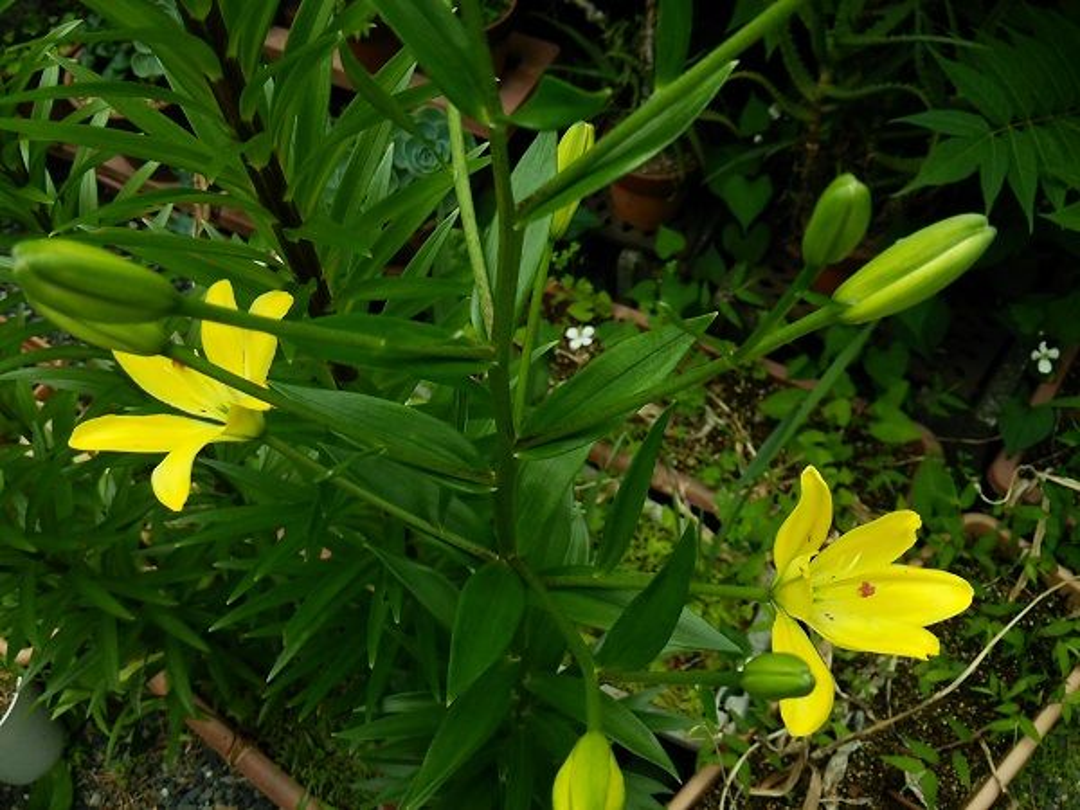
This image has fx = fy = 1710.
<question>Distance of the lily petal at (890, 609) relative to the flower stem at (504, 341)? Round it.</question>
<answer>23 centimeters.</answer>
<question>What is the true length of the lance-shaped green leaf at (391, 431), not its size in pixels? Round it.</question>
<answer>11 centimeters.</answer>
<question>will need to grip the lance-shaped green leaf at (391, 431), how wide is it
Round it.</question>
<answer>2 centimeters.</answer>
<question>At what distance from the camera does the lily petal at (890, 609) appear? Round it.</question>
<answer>78 centimeters.</answer>
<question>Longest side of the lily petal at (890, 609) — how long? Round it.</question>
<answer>8 centimeters.</answer>
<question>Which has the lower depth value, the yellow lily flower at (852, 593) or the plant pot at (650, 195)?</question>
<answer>The yellow lily flower.</answer>
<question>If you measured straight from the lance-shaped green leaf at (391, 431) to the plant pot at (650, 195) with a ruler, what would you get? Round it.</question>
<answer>89 centimeters.</answer>
